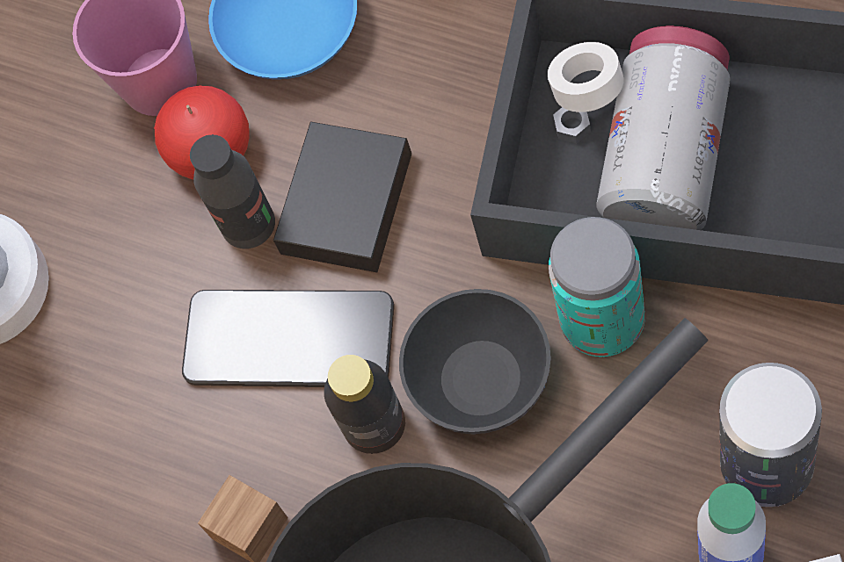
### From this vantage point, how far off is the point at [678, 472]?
Seen from the camera, the point at [678, 472] lies at a depth of 139 centimetres.

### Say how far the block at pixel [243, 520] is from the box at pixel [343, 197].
distance from the block at pixel [243, 520] to the box at pixel [343, 197] is roughly 26 centimetres

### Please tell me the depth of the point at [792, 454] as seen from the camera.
The range from the camera to the point at [792, 454] is 126 centimetres.

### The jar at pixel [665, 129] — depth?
The camera is separated from the jar at pixel [665, 129] by 140 centimetres.

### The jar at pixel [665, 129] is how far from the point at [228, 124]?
distance from the point at [228, 124] to the jar at pixel [665, 129] is roughly 34 centimetres

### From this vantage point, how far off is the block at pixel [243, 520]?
Measured from the camera, the block at pixel [243, 520] is 138 centimetres away.

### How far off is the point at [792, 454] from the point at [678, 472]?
The direct distance between the point at [678, 472] and the point at [792, 454] works out to 14 centimetres.

